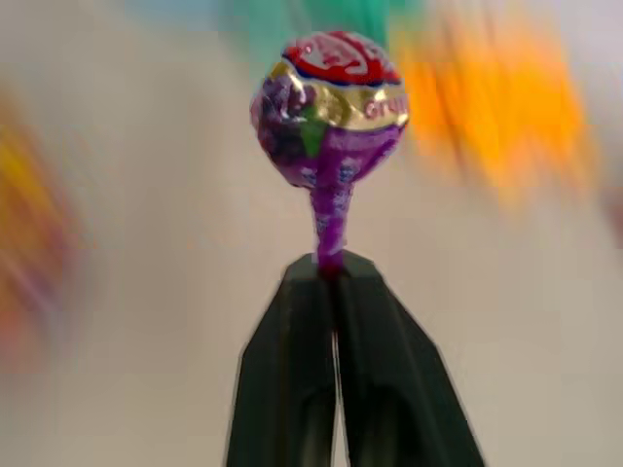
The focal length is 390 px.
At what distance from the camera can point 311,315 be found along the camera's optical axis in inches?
2.75

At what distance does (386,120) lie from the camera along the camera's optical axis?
0.273ft

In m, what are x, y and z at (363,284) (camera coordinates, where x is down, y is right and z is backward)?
(0.011, 0.011, -0.076)

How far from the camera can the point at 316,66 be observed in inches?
3.25

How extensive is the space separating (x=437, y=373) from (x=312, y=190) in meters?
0.044

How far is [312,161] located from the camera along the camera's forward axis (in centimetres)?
8.2

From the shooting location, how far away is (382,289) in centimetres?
7.6

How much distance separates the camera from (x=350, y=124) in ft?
0.265

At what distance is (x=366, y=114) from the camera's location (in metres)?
0.082

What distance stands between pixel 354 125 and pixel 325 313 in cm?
3.9

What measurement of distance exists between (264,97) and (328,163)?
0.021 metres

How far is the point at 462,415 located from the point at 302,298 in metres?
0.033

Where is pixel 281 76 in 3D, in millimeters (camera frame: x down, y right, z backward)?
(-33, -5, -83)

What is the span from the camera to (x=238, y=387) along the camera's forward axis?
0.201 ft

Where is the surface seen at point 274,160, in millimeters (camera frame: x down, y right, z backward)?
(-16, -7, -85)

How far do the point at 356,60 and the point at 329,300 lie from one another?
5.2 cm

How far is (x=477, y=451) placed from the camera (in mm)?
56
